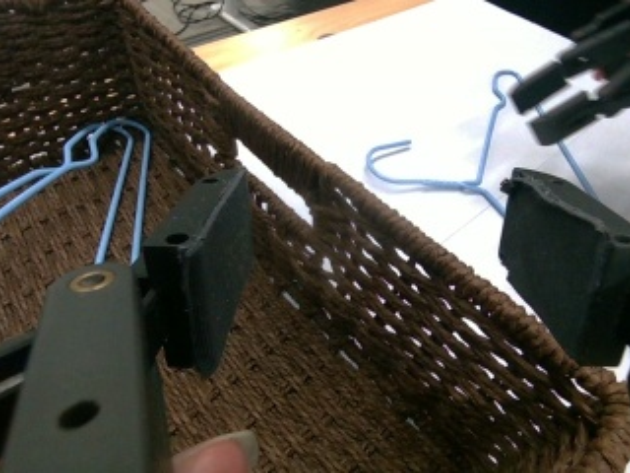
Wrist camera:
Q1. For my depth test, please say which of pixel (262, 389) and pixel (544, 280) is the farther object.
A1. pixel (262, 389)

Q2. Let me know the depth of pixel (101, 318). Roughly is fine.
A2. 0.07 m

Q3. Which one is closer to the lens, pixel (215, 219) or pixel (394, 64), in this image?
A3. pixel (215, 219)

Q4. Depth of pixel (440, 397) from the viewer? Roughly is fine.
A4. 0.20 m

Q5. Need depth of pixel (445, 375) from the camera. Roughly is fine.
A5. 0.18 m

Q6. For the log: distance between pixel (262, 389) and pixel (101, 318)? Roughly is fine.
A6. 0.18 m

